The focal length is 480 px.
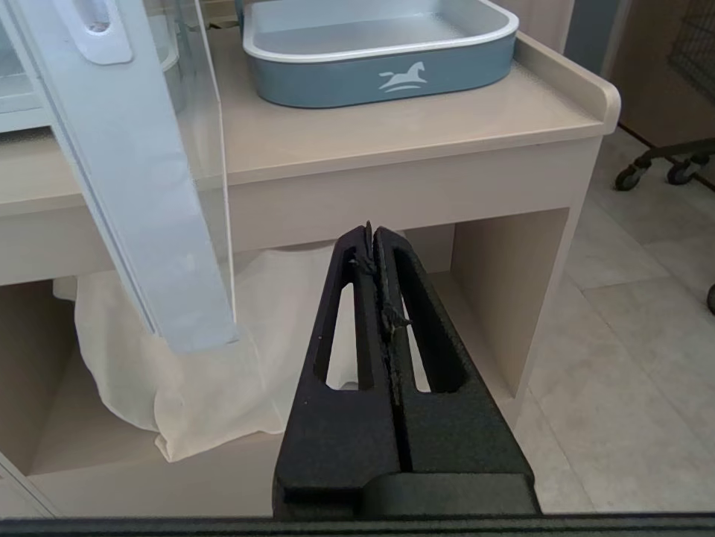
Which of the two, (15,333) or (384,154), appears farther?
(15,333)

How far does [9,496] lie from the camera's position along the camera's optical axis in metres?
0.760

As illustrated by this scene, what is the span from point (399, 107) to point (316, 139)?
0.383 ft

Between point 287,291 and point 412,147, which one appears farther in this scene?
point 287,291

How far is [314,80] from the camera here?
0.542 m

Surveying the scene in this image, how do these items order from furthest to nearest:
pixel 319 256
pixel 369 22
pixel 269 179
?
pixel 369 22, pixel 319 256, pixel 269 179

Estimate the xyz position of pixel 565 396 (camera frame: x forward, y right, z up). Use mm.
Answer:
(1268, 535, -329)

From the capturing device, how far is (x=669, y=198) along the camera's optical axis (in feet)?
6.056

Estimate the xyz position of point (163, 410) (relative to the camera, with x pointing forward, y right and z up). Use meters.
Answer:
(0.759, -0.313, -0.228)

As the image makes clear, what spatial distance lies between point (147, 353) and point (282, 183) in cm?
40.0

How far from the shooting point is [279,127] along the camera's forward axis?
1.731ft

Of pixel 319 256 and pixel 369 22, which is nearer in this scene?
pixel 319 256

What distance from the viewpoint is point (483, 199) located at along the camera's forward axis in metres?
0.543

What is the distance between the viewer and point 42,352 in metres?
0.829

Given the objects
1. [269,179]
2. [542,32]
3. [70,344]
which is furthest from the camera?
[542,32]

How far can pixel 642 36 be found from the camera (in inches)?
82.54

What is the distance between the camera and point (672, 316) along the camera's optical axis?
1451mm

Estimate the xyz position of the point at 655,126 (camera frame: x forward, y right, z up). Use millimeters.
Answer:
(2123, 1271, 608)

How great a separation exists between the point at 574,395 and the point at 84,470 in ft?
3.689

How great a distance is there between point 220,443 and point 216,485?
132mm

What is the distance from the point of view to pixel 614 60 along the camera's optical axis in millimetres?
2282

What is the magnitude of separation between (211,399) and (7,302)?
0.371 meters

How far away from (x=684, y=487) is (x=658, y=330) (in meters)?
0.459
